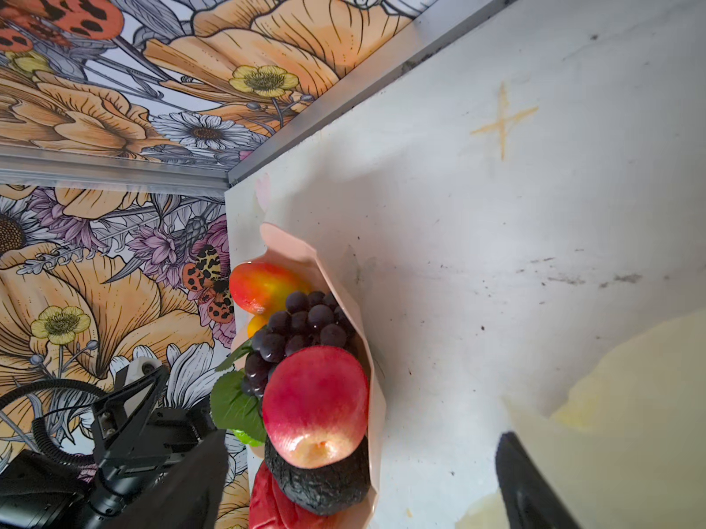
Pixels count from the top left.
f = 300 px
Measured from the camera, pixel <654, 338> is 11.2 cm away.
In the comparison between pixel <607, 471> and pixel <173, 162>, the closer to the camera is pixel <607, 471>.
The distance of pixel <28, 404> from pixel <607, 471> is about 70.5 cm.
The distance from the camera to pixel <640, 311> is 11.6 cm.
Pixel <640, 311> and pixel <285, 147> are 35.8 cm apart.
